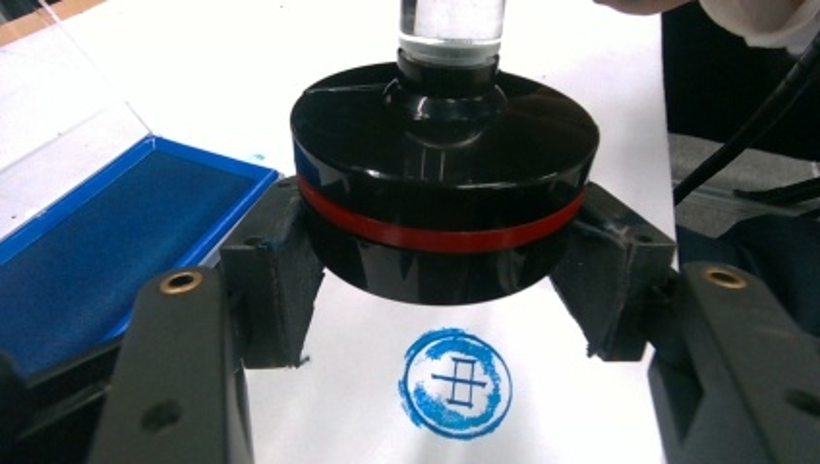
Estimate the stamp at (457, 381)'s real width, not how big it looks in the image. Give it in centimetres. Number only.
4.0
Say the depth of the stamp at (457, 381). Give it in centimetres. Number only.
15.7
